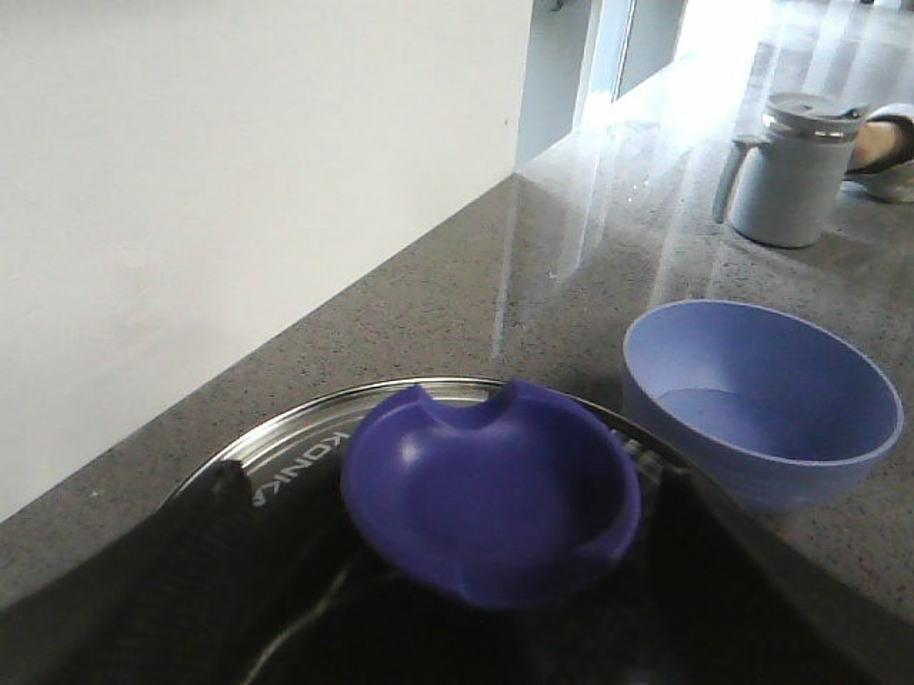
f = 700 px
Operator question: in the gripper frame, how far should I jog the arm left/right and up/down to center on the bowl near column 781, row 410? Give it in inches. 8.4 right, then 5.8 down
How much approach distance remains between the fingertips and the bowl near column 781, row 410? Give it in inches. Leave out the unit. 12.1
